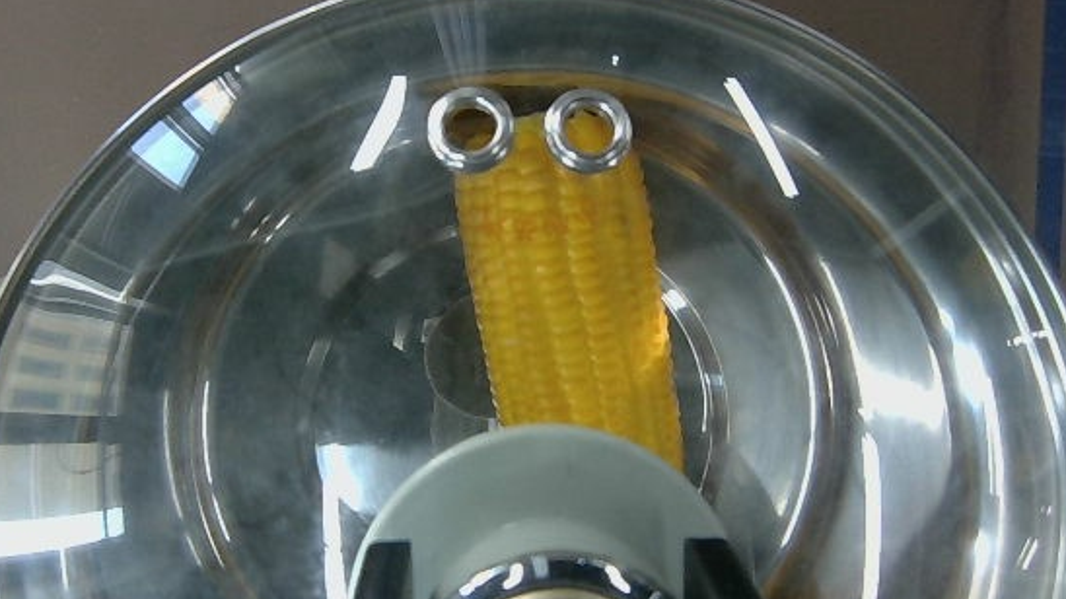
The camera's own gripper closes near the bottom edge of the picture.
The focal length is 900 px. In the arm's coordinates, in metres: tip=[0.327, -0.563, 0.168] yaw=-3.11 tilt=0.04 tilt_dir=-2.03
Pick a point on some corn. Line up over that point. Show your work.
Corn: at (559, 247)
Where the gripper would land: (547, 588)
Error right in the picture ≈ 0.010 m
Error up in the picture ≈ 0.057 m
Picture right, in the arm's axes = (cos(yaw), sin(yaw)) = (cos(-3.11), sin(-3.11)) = (-1.000, -0.032)
Picture up, in the arm's axes = (-sin(yaw), cos(yaw)) = (0.032, -1.000)
Move = error right · picture right + error up · picture up = 0.010 · (-1.000, -0.032) + 0.057 · (0.032, -1.000) = (-0.008, -0.057) m
Goal = tip + move = (0.327, -0.563) + (-0.008, -0.057) = (0.319, -0.620) m
Length of the move = √((-0.008)² + (-0.057)²) = 0.058 m
Lined up already (within 0.02 m)? 0.058 ≥ 0.02, so no
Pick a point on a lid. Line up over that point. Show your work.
Lid: at (205, 393)
Where the gripper would land: (547, 588)
Error right in the picture ≈ -0.084 m
Error up in the picture ≈ 0.019 m
Picture right, in the arm's axes = (cos(yaw), sin(yaw)) = (cos(-3.11), sin(-3.11)) = (-1.000, -0.032)
Picture up, in the arm's axes = (-sin(yaw), cos(yaw)) = (0.032, -1.000)
Move = error right · picture right + error up · picture up = -0.084 · (-1.000, -0.032) + 0.019 · (0.032, -1.000) = (0.085, -0.016) m
Goal = tip + move = (0.327, -0.563) + (0.085, -0.016) = (0.412, -0.579) m
Length of the move = √(0.085² + (-0.016)²) = 0.086 m
Lined up already (within 0.02 m)? 0.086 ≥ 0.02, so no
